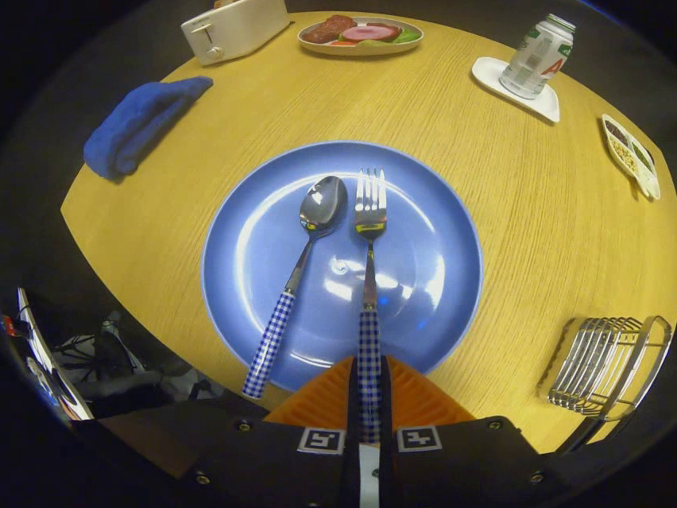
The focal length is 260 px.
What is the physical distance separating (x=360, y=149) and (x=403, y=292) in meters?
0.126

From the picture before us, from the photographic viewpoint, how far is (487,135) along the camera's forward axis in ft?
0.695

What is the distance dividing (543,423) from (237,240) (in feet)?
1.192

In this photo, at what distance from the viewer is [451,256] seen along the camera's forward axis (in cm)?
17.5

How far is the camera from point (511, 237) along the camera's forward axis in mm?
190

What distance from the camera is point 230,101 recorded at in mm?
252

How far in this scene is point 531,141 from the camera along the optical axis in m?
0.207

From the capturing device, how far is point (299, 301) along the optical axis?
18.3cm

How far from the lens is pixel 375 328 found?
147mm

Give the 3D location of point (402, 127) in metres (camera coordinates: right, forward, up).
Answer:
(0.058, 0.219, 0.141)

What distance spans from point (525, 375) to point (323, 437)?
20.8 cm

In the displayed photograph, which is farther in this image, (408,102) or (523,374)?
(408,102)

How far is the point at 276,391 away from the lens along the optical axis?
180 millimetres

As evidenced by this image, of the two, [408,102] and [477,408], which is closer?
[477,408]

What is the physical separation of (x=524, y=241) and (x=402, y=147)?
147mm

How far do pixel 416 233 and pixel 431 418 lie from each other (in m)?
0.147

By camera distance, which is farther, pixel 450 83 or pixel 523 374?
pixel 450 83

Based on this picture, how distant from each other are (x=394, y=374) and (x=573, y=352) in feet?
0.579

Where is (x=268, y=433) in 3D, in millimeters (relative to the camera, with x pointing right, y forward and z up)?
(-26, 63, -66)

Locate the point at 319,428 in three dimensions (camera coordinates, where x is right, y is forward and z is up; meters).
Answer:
(-0.010, 0.074, -0.072)

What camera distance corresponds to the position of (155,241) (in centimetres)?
21.6
